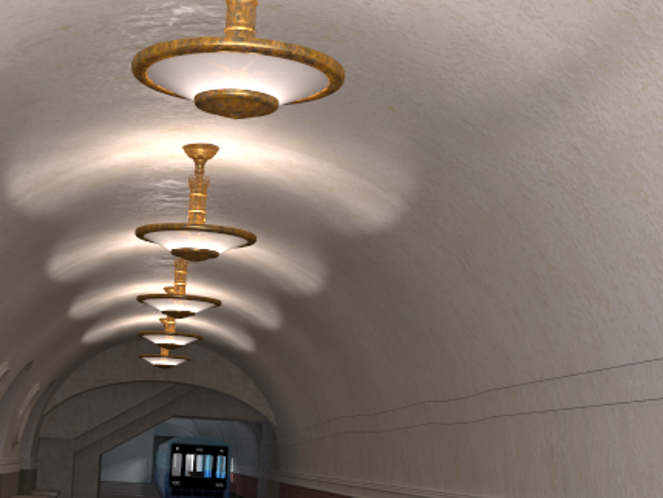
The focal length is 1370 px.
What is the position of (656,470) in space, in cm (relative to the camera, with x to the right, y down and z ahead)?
(201, 138, 861)

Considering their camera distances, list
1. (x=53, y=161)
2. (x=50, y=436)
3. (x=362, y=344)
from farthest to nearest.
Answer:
(x=50, y=436) > (x=362, y=344) > (x=53, y=161)

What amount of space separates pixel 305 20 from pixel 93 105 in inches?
87.0

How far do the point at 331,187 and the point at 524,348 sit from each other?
2229 millimetres

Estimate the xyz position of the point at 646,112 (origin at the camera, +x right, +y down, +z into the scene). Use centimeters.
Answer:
(152, -65, 689)

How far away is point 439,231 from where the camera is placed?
36.0ft

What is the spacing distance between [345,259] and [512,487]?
331 cm

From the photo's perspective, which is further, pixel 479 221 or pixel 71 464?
pixel 71 464

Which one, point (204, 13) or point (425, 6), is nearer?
point (425, 6)

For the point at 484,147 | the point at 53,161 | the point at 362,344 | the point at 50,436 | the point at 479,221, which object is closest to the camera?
the point at 484,147

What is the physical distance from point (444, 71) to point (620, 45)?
1691 mm

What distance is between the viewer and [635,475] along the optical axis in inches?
352

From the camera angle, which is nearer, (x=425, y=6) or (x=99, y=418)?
(x=425, y=6)

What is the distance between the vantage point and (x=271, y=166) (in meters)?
11.8

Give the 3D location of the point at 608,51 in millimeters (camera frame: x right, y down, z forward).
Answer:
(1293, -917, 6706)

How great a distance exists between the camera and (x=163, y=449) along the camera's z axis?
52806mm

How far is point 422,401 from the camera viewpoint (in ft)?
49.2

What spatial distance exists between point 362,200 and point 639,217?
421cm

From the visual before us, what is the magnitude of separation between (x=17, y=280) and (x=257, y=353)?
11.2 m

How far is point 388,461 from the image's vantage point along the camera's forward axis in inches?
692

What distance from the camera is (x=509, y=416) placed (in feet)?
38.6

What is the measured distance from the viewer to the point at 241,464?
4253 cm

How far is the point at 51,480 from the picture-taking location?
102 feet
